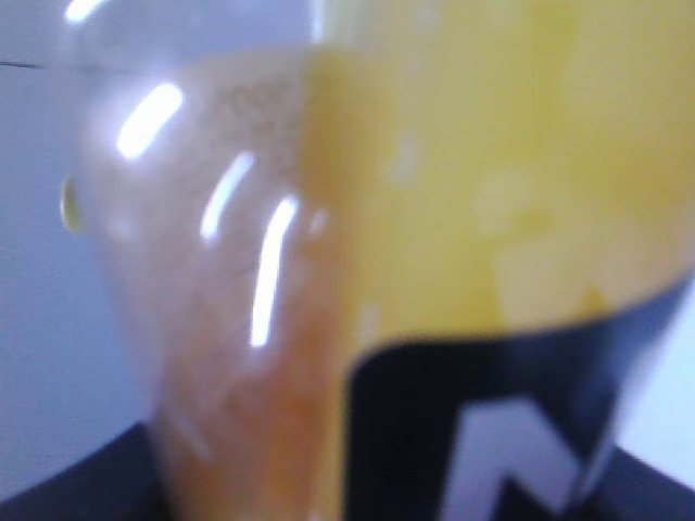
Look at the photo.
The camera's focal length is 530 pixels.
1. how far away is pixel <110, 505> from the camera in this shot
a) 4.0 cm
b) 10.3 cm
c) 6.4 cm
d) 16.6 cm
c
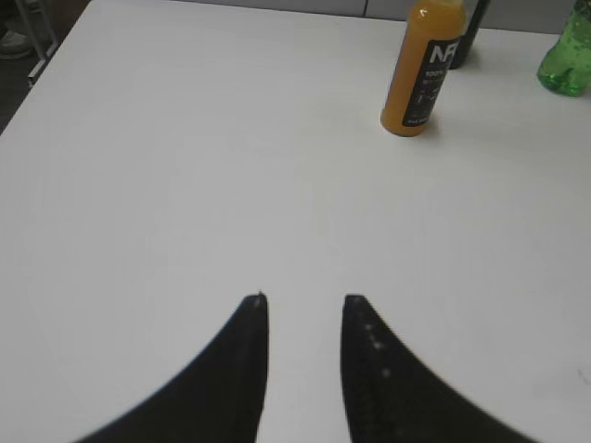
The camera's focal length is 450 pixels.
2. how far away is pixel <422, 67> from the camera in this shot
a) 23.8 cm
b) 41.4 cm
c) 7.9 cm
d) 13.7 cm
b
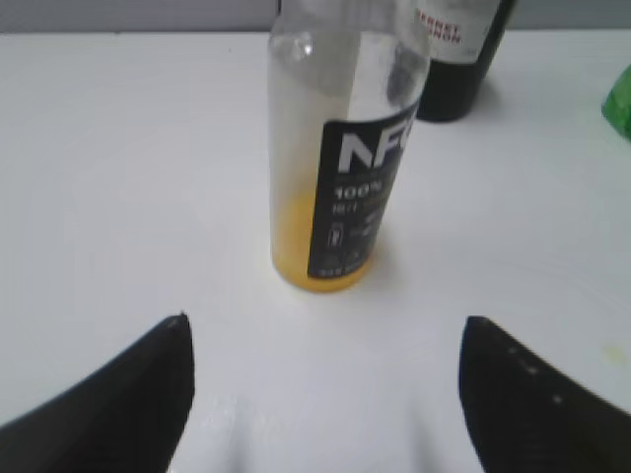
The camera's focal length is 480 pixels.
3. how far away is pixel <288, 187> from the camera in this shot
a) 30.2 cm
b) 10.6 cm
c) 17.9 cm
c
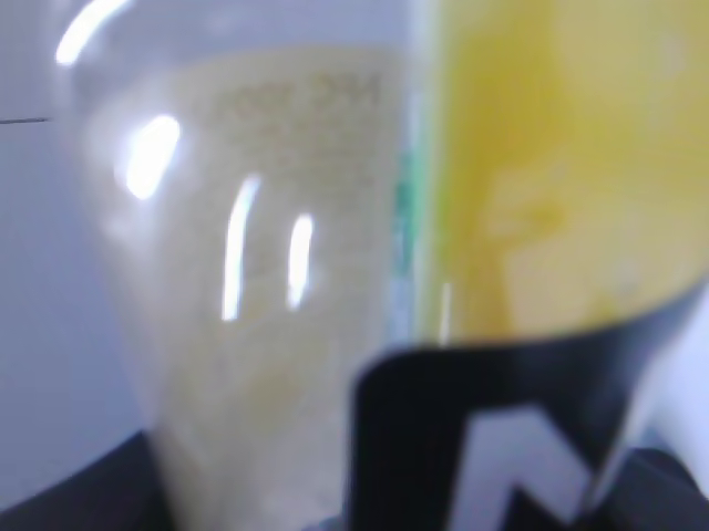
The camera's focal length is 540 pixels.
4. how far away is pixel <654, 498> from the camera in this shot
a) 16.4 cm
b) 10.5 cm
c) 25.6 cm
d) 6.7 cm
d
